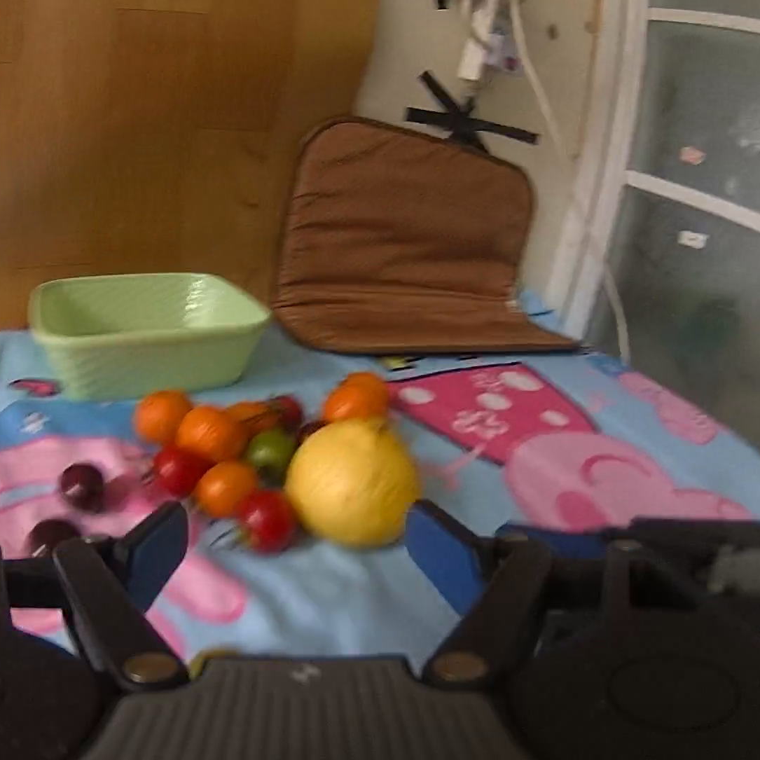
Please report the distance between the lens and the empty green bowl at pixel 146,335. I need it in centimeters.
roughly 31.6 cm
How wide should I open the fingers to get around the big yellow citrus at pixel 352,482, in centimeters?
roughly 5.8 cm
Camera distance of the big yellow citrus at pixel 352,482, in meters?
roughly 0.225 m
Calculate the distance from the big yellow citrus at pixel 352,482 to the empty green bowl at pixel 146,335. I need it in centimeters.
roughly 16.8 cm
